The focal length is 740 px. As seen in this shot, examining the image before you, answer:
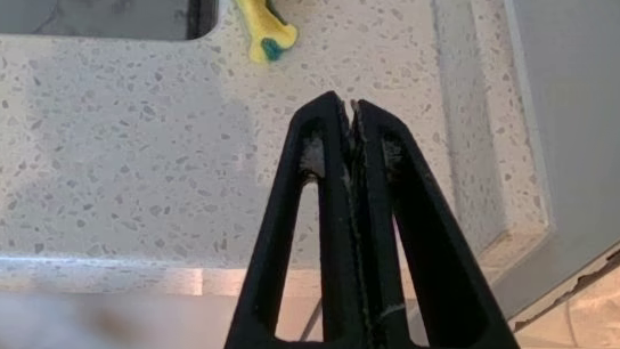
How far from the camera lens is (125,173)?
30.0cm

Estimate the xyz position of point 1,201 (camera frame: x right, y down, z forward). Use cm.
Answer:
(-12.5, 1.0, 28.9)

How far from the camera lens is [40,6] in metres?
0.56

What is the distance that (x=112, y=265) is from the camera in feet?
0.94

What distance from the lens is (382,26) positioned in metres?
0.32

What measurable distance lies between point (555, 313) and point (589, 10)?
4.41 inches

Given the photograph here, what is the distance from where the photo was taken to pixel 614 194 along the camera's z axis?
0.727 ft

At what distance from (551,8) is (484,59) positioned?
3.2 cm

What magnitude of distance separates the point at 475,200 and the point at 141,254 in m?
0.13

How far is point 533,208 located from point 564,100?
0.127ft

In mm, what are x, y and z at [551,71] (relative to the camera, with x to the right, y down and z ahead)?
(83, -36, 254)

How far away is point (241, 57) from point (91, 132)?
0.07 m

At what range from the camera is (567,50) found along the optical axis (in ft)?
0.80

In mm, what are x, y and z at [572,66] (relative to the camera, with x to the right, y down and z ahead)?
(85, -36, 241)

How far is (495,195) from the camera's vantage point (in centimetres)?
26.6

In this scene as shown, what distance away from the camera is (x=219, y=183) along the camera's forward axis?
0.30 m

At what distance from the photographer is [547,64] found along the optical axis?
0.26 metres

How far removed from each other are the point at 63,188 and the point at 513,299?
0.18 metres
